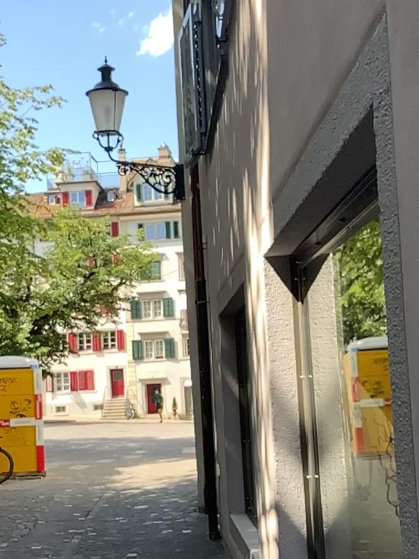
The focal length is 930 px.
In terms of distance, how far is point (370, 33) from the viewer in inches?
85.0

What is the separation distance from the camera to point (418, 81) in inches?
71.3

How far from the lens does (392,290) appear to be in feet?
7.02

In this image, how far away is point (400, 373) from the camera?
2.04 metres

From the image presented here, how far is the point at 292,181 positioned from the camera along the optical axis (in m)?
3.39

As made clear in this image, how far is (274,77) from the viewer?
4069 millimetres

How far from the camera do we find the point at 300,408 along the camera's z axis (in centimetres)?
497

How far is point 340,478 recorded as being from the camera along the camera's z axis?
431cm
